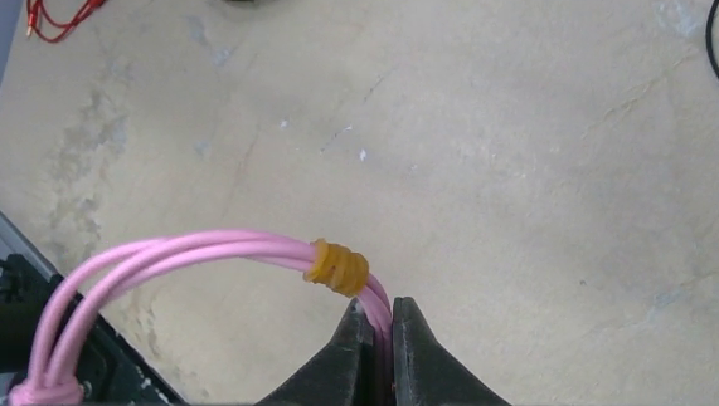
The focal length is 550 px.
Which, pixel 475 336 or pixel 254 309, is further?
pixel 254 309

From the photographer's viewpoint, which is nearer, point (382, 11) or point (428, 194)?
point (428, 194)

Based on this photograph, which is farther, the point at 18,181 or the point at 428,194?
the point at 18,181

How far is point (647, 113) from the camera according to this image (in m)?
0.256

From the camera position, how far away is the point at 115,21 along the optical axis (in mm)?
514

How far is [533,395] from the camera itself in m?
0.271

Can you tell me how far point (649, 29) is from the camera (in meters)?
0.261

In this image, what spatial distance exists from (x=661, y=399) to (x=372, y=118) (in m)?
0.222

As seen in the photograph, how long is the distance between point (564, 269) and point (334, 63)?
198mm

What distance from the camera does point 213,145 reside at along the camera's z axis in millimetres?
426

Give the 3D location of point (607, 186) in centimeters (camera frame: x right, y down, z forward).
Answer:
(12.2, -0.8, 26.3)

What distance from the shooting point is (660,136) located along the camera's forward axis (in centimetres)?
25.2

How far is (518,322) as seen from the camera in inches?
11.02

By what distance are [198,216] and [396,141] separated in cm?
18.0

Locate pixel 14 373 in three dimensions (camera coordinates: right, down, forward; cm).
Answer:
(-34.7, 17.3, 55.2)

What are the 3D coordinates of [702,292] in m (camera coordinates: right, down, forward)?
(0.155, 0.040, 0.234)

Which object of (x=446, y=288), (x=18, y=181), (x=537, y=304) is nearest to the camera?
(x=537, y=304)

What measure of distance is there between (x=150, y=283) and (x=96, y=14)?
0.262m

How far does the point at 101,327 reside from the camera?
483 mm

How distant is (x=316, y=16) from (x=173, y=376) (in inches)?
11.46

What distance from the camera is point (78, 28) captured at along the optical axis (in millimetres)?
548

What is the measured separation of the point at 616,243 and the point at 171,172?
0.338m

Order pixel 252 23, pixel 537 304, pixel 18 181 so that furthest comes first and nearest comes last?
pixel 18 181, pixel 252 23, pixel 537 304
